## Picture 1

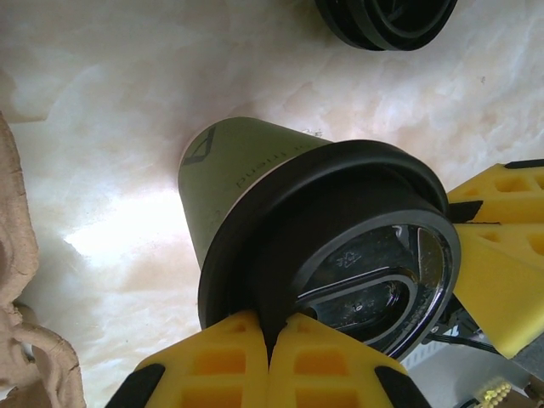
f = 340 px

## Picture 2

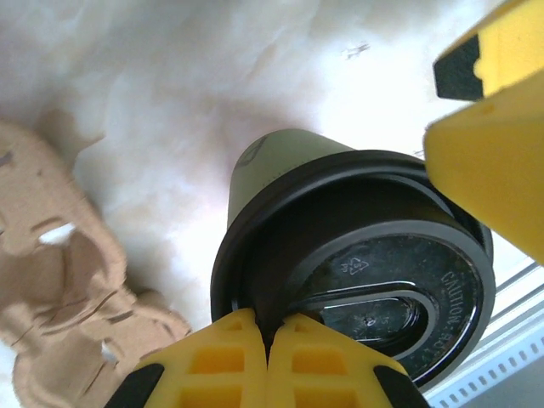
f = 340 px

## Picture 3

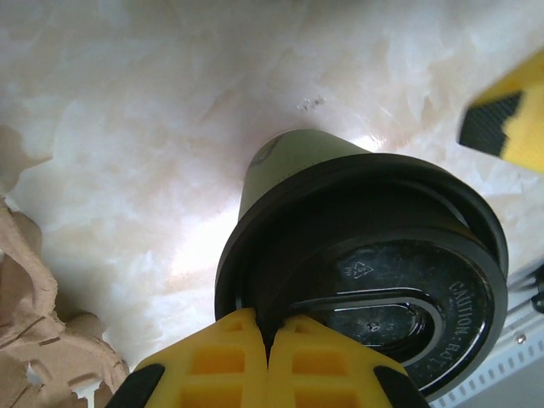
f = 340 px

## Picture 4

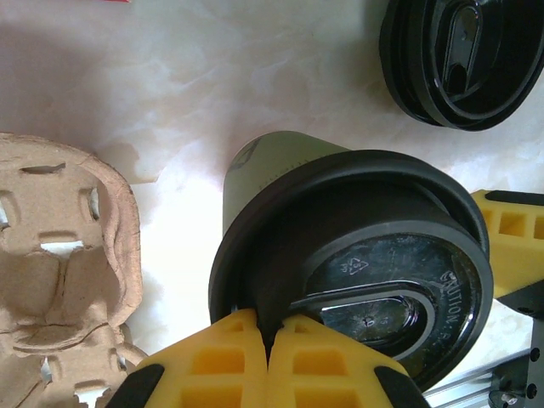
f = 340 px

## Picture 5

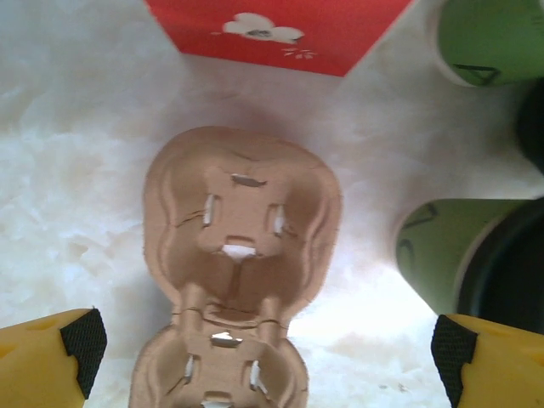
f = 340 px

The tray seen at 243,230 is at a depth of 22.5 cm.
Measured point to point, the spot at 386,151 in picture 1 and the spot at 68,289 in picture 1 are 18.1 cm apart.
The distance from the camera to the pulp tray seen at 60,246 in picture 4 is 18.8 cm.
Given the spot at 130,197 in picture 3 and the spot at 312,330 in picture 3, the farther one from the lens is the spot at 130,197 in picture 3.
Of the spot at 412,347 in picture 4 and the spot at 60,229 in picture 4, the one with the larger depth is the spot at 60,229 in picture 4.
